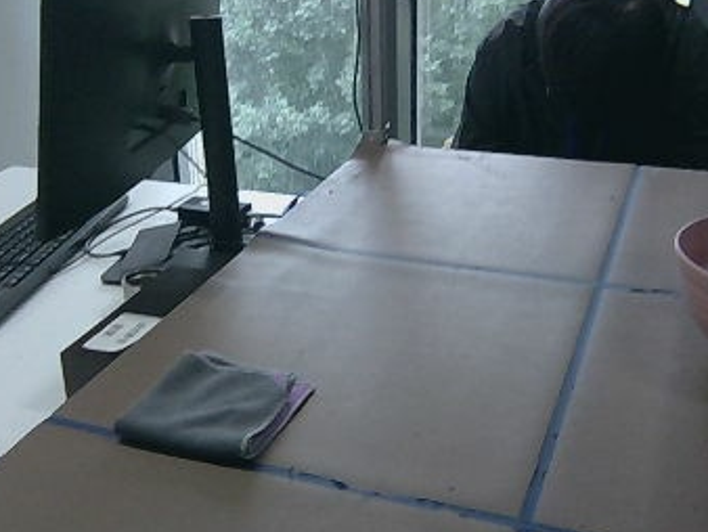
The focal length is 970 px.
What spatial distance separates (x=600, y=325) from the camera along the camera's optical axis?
93.0 cm

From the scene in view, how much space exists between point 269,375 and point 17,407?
33.6 cm

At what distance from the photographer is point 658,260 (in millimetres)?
1064

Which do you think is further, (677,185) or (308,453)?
(677,185)

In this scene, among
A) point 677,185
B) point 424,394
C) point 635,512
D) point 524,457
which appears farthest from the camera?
point 677,185

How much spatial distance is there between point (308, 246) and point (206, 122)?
9.17 inches

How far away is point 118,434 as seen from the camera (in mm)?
779

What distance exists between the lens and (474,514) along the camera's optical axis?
682 millimetres

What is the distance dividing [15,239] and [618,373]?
2.968 feet

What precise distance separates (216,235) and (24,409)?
368 mm

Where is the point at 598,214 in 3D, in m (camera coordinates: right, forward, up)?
(0.298, 1.193, 0.063)

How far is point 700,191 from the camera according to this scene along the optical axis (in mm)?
1252

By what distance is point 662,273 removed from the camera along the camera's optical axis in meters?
1.030

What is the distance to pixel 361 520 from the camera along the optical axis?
0.680 metres

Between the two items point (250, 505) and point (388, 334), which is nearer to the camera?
point (250, 505)

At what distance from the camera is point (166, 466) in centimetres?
74.2

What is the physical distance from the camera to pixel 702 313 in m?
0.830

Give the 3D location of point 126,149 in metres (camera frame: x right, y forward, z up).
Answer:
(-0.278, 1.187, 0.143)

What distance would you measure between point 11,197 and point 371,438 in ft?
3.433

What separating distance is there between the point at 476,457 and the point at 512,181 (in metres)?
0.642

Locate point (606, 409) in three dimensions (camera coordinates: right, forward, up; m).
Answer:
(0.205, 0.797, -0.117)

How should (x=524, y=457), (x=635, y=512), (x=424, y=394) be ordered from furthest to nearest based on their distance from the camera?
(x=424, y=394) → (x=524, y=457) → (x=635, y=512)
